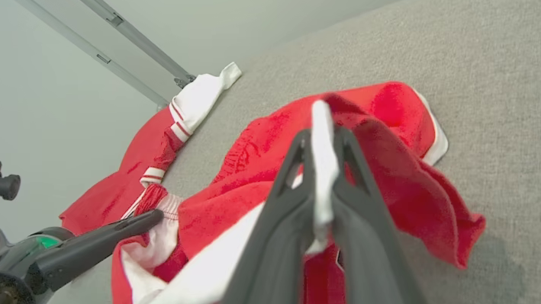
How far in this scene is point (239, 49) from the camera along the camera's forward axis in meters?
0.95

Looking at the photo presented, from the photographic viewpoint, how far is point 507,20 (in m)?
0.24

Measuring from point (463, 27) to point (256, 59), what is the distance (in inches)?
11.97

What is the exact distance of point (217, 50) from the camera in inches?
39.07

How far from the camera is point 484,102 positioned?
0.708 feet

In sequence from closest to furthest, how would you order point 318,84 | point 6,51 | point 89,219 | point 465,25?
point 465,25, point 318,84, point 89,219, point 6,51

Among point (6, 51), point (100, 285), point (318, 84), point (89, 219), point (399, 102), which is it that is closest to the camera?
point (399, 102)

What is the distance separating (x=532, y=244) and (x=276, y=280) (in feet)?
0.50

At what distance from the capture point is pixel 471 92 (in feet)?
0.74

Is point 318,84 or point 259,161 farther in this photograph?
point 318,84

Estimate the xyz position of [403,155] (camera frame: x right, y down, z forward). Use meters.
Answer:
(0.045, 0.001, 0.124)

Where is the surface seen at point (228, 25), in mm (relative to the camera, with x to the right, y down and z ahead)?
(-99, -304, 890)

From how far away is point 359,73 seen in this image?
0.32m

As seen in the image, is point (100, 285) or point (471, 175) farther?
point (100, 285)

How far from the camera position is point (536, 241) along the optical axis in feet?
0.53

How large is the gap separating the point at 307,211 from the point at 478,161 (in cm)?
16.2

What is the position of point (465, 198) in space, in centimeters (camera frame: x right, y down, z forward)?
(10.4, 2.5, 19.4)

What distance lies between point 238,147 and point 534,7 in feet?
0.81

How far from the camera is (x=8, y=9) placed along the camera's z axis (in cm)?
87.6

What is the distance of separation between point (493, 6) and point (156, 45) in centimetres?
97.2

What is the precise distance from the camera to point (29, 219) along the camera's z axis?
2.957 feet

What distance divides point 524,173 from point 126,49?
1052 mm

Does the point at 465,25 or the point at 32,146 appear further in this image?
the point at 32,146
